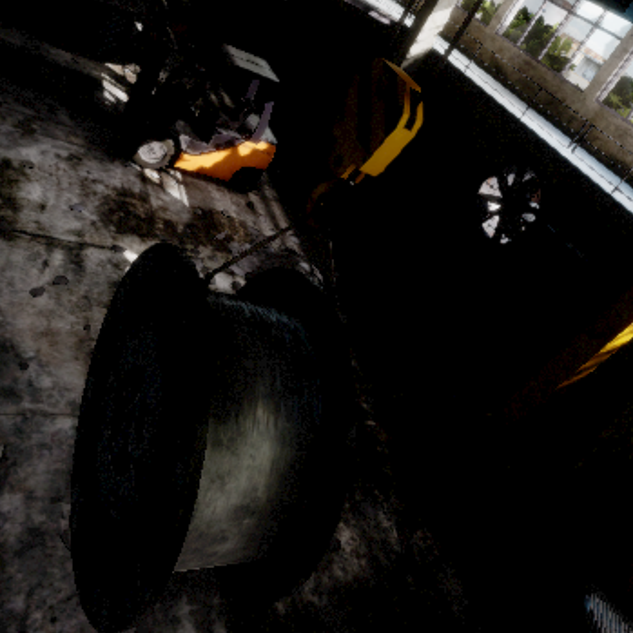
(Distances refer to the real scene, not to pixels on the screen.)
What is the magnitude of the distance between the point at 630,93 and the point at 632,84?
2.36ft

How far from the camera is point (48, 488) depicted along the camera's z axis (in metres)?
5.70

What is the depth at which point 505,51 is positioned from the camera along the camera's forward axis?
539 inches

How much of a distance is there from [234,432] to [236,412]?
10cm

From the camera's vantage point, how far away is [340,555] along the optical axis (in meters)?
6.58

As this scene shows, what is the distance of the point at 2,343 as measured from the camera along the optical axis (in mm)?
6562

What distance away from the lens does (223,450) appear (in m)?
3.07

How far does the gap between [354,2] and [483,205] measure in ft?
19.1

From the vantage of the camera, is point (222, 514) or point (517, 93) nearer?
point (222, 514)

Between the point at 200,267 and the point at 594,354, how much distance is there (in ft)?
18.9

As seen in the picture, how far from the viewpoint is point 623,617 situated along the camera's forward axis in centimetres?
488

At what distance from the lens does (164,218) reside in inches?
381

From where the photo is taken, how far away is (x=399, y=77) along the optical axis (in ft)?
8.06

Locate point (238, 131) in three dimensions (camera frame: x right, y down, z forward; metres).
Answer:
(-1.46, -3.59, 10.97)

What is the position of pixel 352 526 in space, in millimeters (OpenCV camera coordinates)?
(456, 2321, 6932)

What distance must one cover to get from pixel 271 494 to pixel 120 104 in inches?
429

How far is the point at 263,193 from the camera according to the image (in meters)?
12.1

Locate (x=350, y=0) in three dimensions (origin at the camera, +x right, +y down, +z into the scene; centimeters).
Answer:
(81, -739, 1268)

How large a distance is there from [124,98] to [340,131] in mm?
10952
